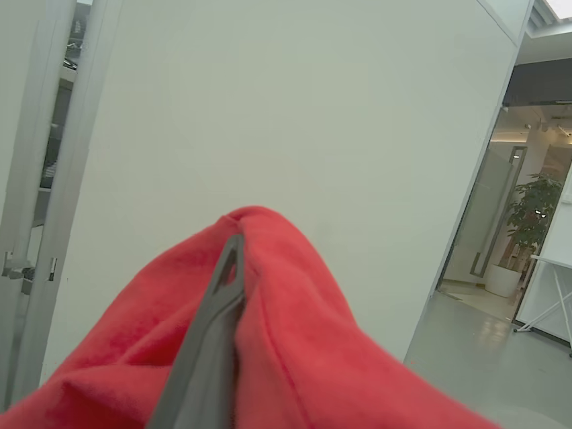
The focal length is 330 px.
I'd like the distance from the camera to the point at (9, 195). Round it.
15 in
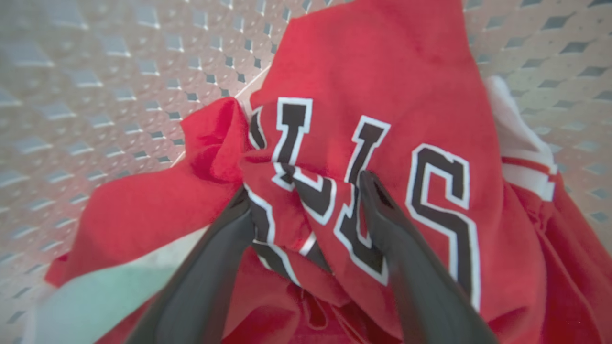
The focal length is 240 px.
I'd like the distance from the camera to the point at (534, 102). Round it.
4 in
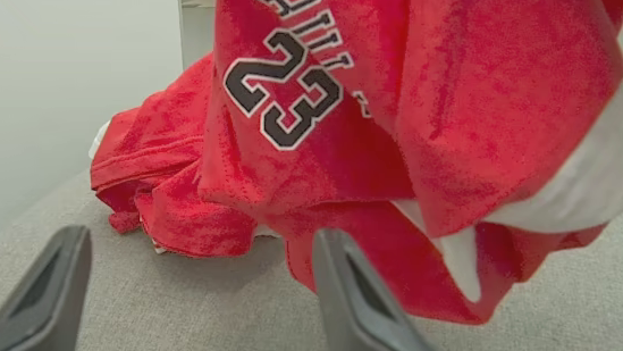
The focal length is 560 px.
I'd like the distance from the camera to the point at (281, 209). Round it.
8 in
